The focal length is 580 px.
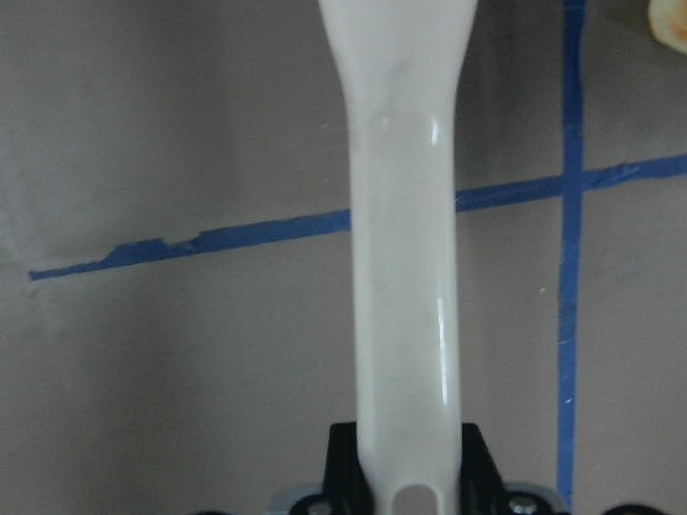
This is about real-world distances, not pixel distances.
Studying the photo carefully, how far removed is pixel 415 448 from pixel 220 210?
158mm

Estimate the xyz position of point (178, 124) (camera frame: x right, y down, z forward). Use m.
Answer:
(-0.069, -0.056, 0.244)

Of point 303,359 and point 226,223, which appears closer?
point 226,223

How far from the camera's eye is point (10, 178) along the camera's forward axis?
244mm

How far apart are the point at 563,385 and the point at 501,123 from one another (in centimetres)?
14.7

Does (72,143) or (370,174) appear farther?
(72,143)

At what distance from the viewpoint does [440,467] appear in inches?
5.21

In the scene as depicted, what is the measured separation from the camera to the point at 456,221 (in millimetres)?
270

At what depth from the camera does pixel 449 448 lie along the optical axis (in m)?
0.13

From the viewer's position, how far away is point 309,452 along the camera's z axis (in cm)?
30.5

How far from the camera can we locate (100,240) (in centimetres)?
25.7

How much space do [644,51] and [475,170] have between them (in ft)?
0.30

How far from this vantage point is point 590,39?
24.8cm

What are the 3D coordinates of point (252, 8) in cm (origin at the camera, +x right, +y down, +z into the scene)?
(-3.6, -10.0, 23.2)

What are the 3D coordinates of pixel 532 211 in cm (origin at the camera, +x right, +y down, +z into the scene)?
(9.0, -2.2, 27.3)

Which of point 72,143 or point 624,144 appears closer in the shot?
point 72,143

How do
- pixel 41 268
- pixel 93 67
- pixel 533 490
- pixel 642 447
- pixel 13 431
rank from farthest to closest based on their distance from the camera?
pixel 642 447
pixel 13 431
pixel 41 268
pixel 93 67
pixel 533 490

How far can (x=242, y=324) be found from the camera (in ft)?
0.91

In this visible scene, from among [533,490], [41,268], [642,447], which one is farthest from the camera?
[642,447]

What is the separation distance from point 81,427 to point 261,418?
0.09 meters

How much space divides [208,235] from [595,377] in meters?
0.22

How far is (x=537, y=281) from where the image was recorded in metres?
0.28

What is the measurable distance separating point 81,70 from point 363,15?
0.514 ft
